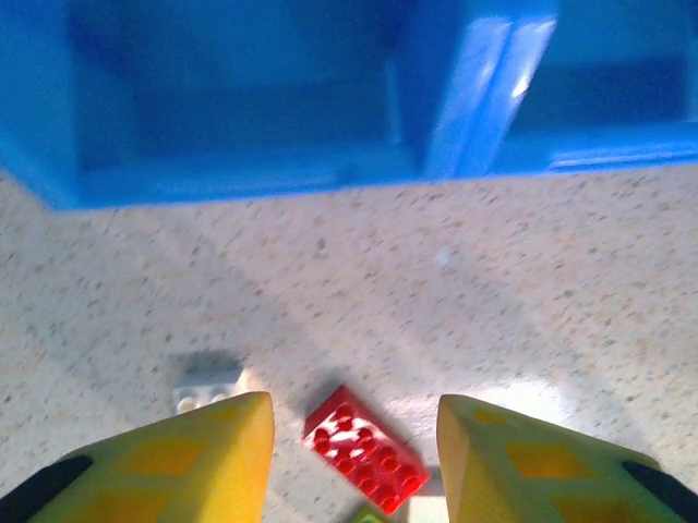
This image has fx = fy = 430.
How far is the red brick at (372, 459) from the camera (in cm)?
22.3
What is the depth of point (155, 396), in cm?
22.7
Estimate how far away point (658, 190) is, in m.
0.224
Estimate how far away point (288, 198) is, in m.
0.216
